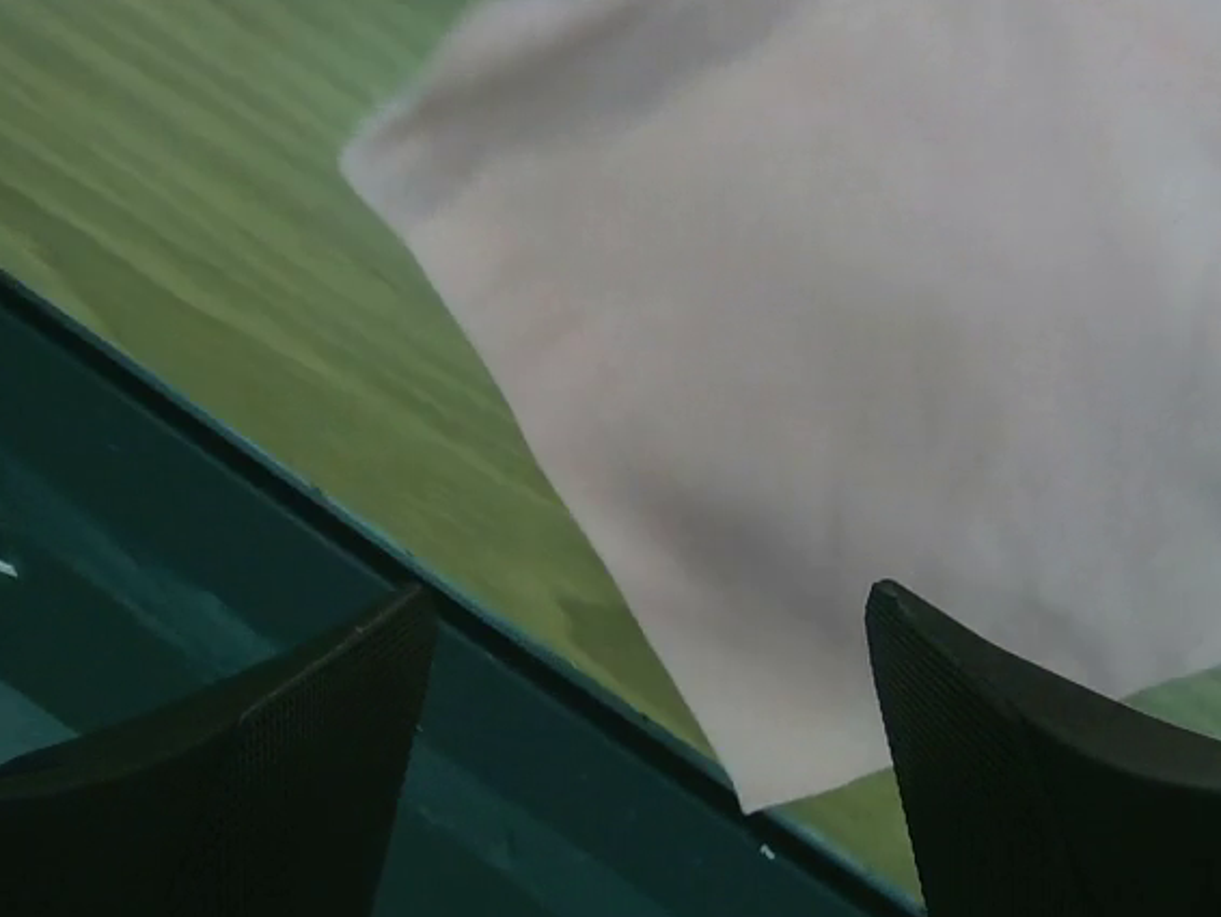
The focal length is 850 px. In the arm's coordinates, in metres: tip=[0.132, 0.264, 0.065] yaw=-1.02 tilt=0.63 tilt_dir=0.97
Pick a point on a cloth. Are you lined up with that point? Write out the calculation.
Cloth: at (943, 281)
Spot straight below the gripper: (715, 511)
Error right in the picture: about 0.046 m
Error up in the picture: about 0.053 m
Picture right, in the arm's axes = (cos(yaw), sin(yaw)) = (cos(-1.02), sin(-1.02)) = (0.523, -0.852)
Picture up, in the arm's axes = (-sin(yaw), cos(yaw)) = (0.852, 0.523)
Move = error right * picture right + error up * picture up = 0.046 * (0.523, -0.852) + 0.053 * (0.852, 0.523) = (0.069, -0.011) m
Target = tip + move = (0.132, 0.264) + (0.069, -0.011) = (0.201, 0.253) m
Distance to move = sqrt(0.069^2 + (-0.011)^2) = 0.070 m
Lined up (within 0.02 m)? 0.070 >= 0.02, so no
